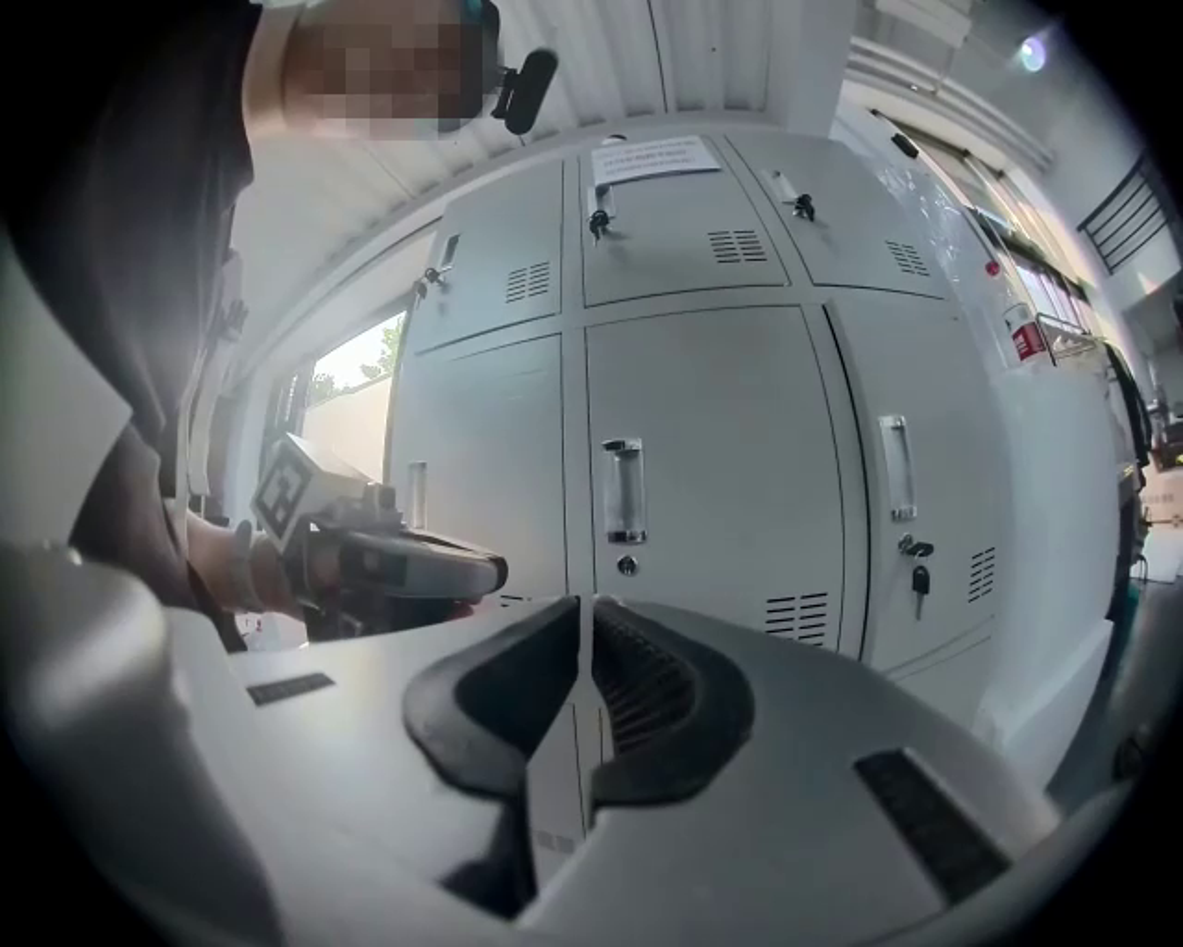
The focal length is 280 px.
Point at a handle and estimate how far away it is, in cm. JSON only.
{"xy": [625, 491], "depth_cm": 28.7}
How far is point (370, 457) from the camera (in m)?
1.515
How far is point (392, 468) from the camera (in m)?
0.385
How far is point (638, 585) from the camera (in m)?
0.271
